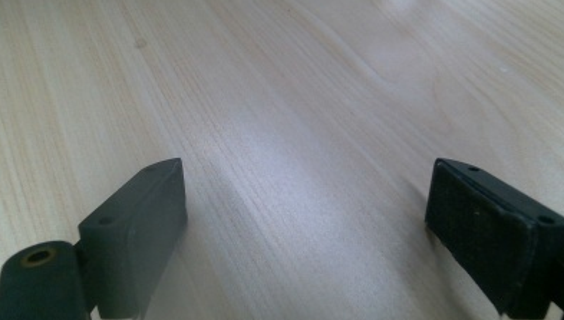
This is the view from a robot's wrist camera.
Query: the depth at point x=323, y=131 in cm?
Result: Approximately 12.0 centimetres.
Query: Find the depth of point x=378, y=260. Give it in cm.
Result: The depth is 9.8 centimetres.
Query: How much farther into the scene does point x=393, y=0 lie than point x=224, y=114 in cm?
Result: About 3.4 centimetres further away.
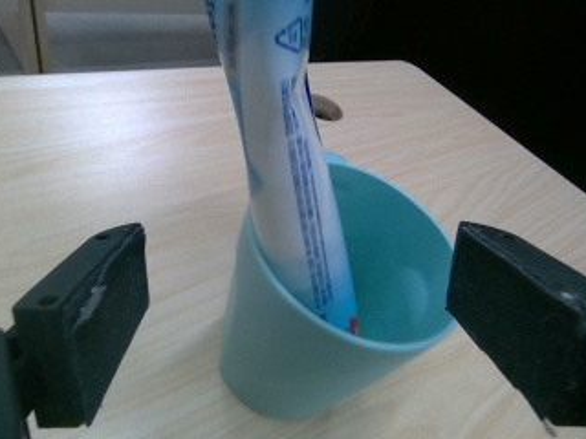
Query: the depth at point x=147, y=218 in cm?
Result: Approximately 24.8 centimetres.
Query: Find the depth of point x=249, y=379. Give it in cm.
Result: The depth is 17.2 centimetres.
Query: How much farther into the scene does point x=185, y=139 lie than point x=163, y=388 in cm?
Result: About 13.2 centimetres further away.
